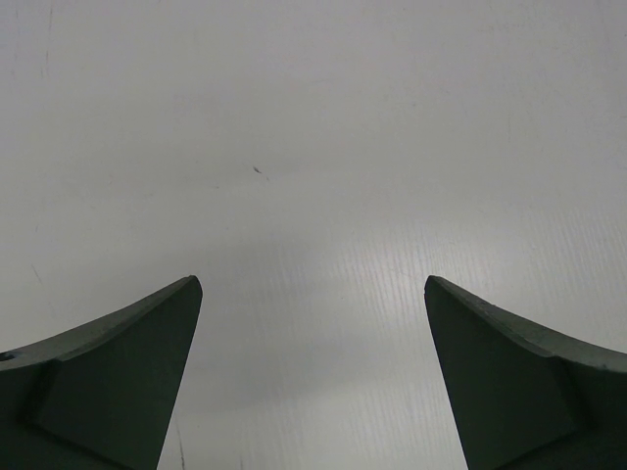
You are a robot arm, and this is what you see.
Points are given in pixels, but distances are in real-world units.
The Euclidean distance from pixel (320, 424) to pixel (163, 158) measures 23.6 centimeters.
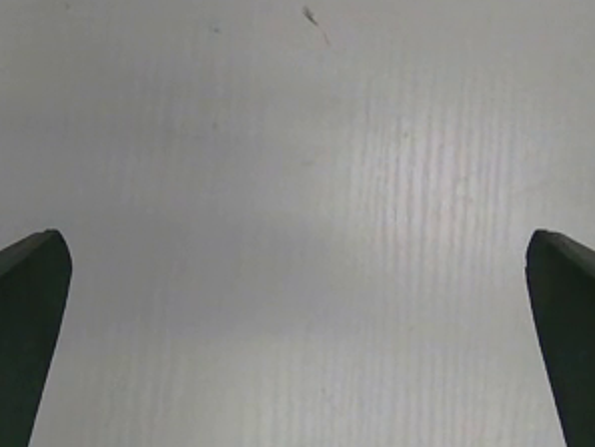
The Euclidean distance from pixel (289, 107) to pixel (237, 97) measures 1.9 centimeters.
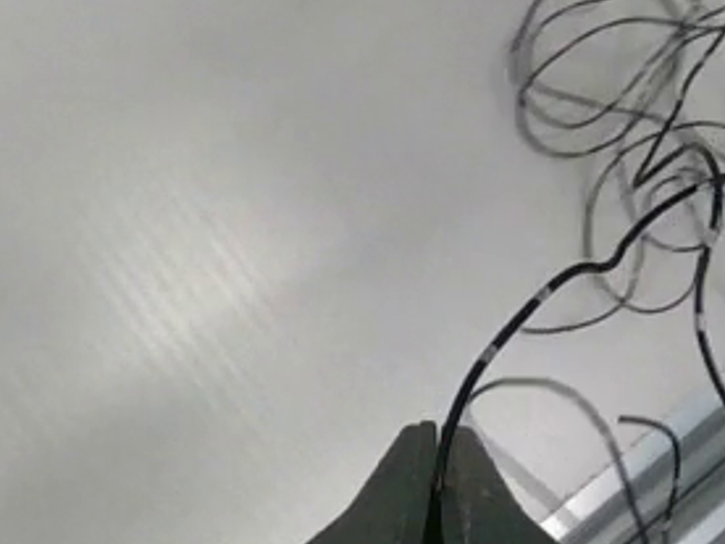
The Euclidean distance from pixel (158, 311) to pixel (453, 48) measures 13.7 centimeters.
